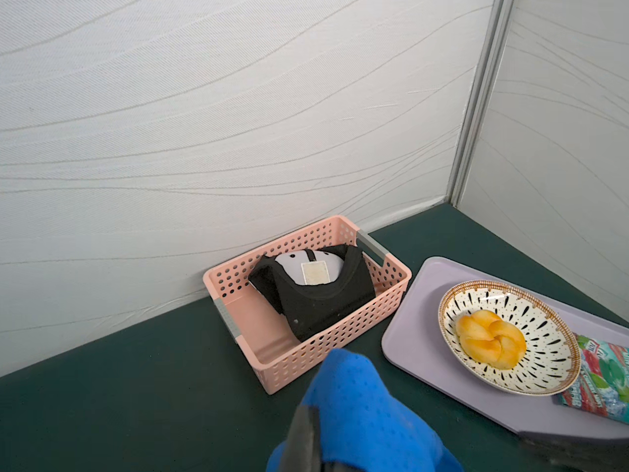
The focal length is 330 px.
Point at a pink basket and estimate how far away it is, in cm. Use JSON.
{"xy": [280, 365], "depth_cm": 44.6}
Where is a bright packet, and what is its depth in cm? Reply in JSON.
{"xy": [627, 388], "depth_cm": 45.5}
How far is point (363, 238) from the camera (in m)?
0.624
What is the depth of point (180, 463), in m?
0.417
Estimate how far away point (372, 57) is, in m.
0.575
